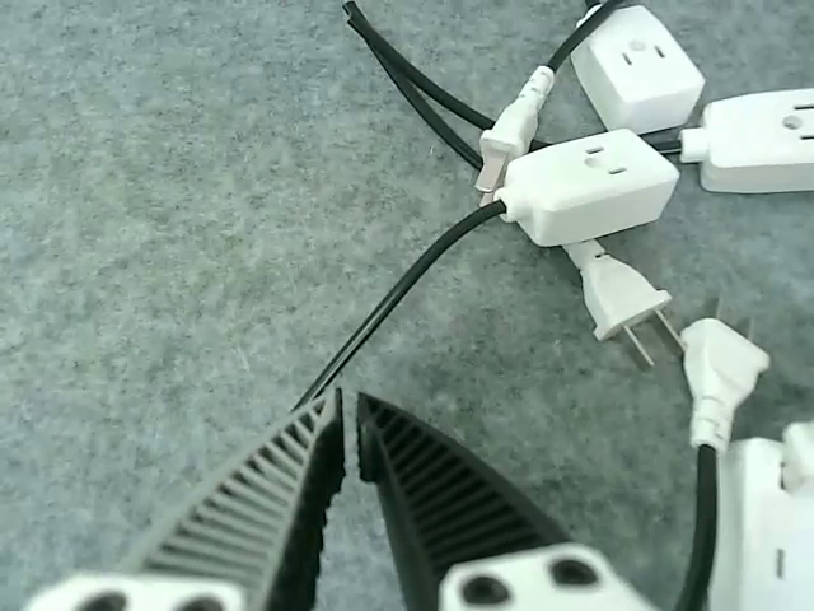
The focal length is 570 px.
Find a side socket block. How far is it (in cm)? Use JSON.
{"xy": [763, 138], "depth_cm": 18.9}
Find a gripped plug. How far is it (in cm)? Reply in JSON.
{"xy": [719, 363], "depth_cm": 16.7}
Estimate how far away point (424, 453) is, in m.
0.105
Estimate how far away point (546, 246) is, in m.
0.185
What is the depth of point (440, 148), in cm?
21.9
